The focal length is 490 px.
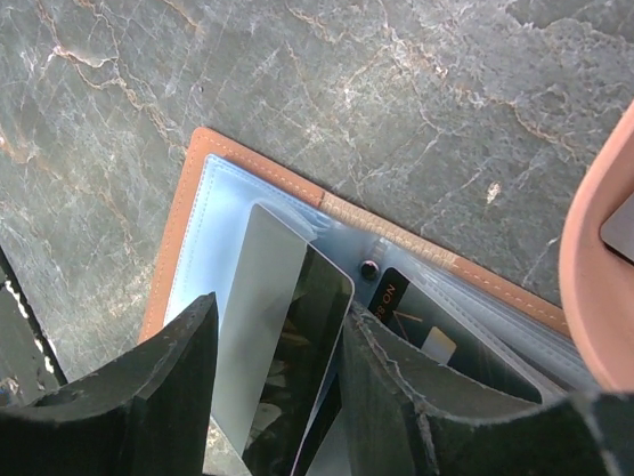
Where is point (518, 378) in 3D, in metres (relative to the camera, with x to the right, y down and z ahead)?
(0.049, 0.034, 0.124)

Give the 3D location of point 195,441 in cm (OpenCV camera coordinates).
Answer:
(-2.5, 4.2, 10.0)

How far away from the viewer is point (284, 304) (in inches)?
6.05

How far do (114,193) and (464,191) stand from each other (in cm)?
14.3

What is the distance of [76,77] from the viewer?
0.672ft

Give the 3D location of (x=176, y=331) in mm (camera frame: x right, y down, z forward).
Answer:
(-31, 21, 107)

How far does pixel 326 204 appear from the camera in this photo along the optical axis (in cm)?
15.8

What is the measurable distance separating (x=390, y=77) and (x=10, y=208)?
0.209m

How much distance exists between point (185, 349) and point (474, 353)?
7.4cm

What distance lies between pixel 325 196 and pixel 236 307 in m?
0.050

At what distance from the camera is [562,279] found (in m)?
0.091

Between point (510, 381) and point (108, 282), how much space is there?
17.0 centimetres

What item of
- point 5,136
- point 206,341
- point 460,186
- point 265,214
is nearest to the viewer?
point 206,341

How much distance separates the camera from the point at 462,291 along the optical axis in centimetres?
14.2

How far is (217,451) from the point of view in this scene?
0.201 m

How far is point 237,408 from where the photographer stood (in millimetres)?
167

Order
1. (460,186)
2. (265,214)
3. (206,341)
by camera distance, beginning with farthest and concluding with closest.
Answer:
(265,214) > (460,186) > (206,341)

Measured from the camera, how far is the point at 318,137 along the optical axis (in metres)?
0.157

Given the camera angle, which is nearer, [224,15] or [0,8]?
[224,15]

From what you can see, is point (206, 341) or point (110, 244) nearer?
point (206, 341)

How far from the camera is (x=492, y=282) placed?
0.140 meters

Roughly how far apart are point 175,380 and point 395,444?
0.039 metres

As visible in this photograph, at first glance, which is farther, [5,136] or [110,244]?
[5,136]
